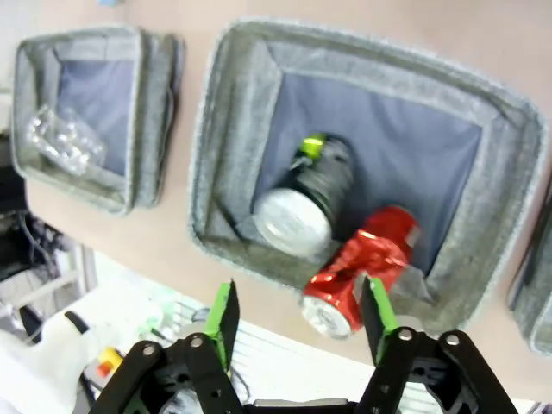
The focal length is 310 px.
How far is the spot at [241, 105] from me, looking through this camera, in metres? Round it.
0.31 m

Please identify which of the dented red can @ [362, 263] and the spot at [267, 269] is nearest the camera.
the dented red can @ [362, 263]

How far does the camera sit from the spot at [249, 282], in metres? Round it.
0.39 m

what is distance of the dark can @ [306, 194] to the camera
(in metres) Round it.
0.24 m

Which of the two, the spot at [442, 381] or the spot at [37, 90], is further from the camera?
the spot at [37, 90]

